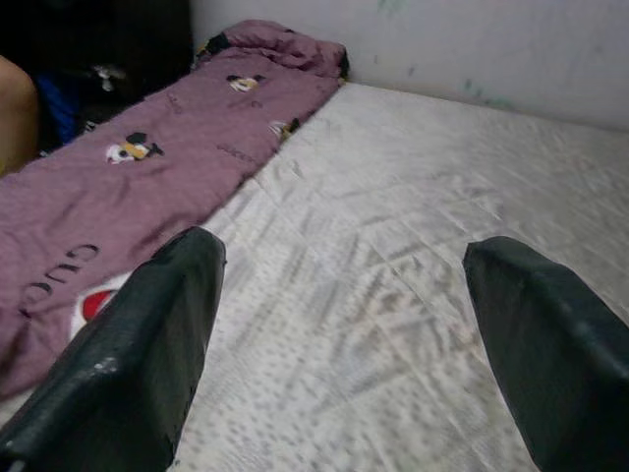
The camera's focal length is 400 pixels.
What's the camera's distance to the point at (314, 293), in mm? 605
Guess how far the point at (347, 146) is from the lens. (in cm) 99.2
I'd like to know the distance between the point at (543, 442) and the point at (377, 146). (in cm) 97.4
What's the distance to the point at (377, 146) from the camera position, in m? 1.005
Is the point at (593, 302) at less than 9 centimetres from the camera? yes
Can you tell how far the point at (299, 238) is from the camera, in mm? 702
